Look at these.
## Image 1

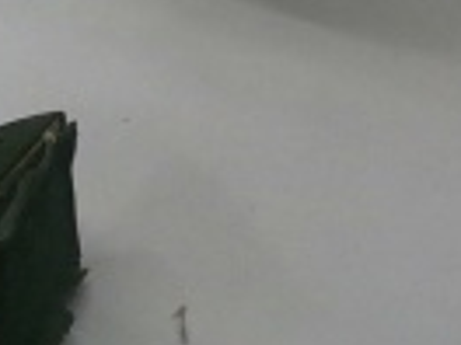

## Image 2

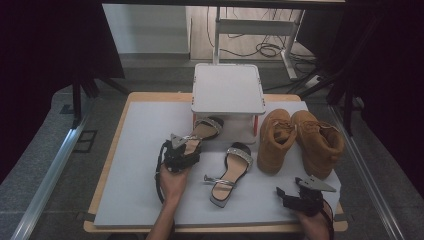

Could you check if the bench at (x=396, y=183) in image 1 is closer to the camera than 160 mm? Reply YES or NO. YES
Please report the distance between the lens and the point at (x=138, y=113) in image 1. 122 mm
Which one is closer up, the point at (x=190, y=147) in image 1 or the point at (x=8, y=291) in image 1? the point at (x=8, y=291) in image 1
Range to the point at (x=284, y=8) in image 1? 131 mm
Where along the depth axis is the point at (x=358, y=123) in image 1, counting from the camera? 117 mm
